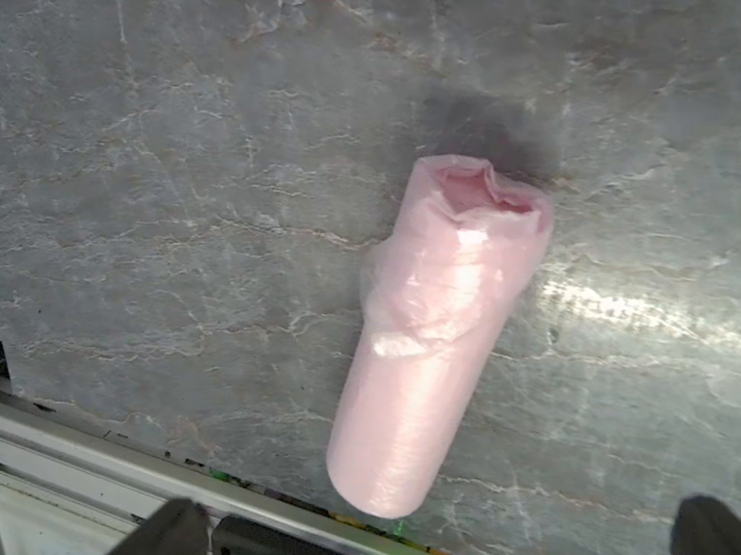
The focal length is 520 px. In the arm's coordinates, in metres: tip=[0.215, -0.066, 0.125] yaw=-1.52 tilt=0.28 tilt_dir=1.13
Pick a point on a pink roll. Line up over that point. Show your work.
Pink roll: at (461, 253)
Going straight down, the gripper lands at: (486, 320)
Gap right in the image ≈ -0.007 m
Gap up in the image ≈ 0.023 m
Image right, in the arm's axes = (cos(yaw), sin(yaw)) = (cos(-1.52), sin(-1.52)) = (0.051, -0.999)
Image up, in the arm's axes = (-sin(yaw), cos(yaw)) = (0.999, 0.051)
Move = gap right · image right + gap up · image up = -0.007 · (0.051, -0.999) + 0.023 · (0.999, 0.051) = (0.023, 0.008) m
Goal = tip + move = (0.215, -0.066) + (0.023, 0.008) = (0.238, -0.058) m
Distance to move = √(0.023² + 0.008²) = 0.024 m
Lined up already (within 0.02 m)? 0.024 ≥ 0.02, so no
